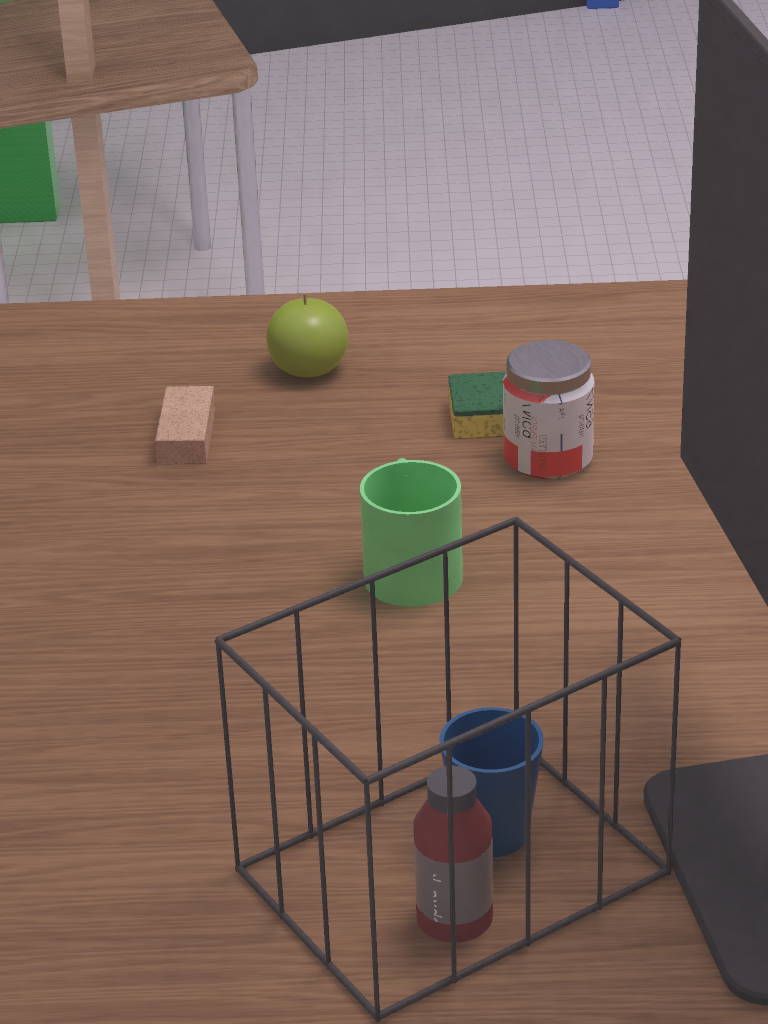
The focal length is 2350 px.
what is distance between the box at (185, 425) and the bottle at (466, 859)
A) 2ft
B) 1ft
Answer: A
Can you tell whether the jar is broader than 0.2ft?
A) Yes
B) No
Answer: A
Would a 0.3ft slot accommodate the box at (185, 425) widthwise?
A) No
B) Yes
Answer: B
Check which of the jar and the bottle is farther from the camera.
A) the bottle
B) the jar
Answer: B
